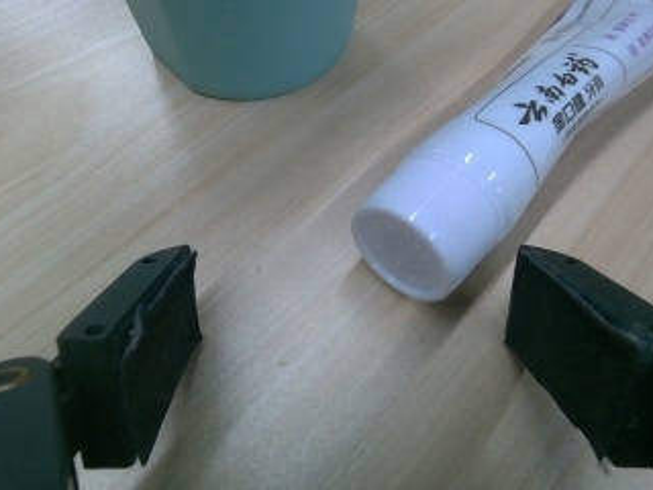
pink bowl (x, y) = pink bowl not visible
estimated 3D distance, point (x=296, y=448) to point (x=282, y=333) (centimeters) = 2.6
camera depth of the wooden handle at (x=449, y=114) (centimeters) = not in frame
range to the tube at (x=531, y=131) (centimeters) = 9.7
